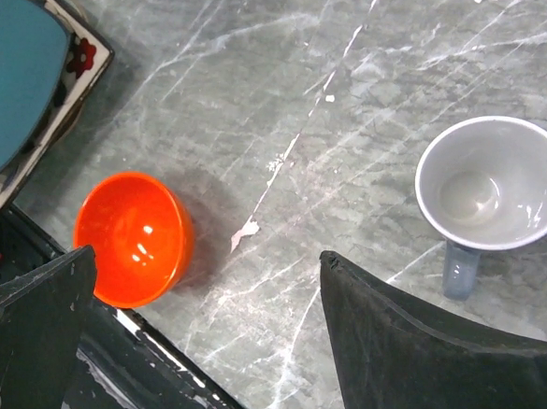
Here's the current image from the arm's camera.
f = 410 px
Operator: how far forward along the tool axis is the orange bowl at (135, 226) relative to the finger tips
Robot: 13.8 cm more.
Operator: Which side of the fingers is the orange bowl at (135, 226) on, and how far over?
Robot: Just about 7.1 cm to the left.
